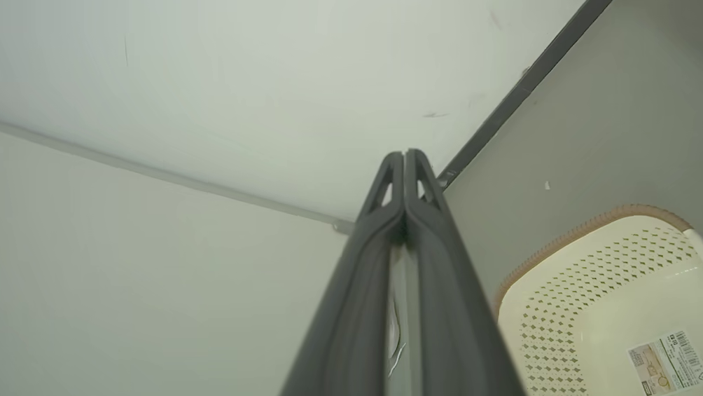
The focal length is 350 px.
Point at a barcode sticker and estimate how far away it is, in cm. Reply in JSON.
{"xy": [671, 370], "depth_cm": 38.2}
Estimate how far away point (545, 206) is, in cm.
63.6
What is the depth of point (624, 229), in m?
0.37
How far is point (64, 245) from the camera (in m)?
0.69
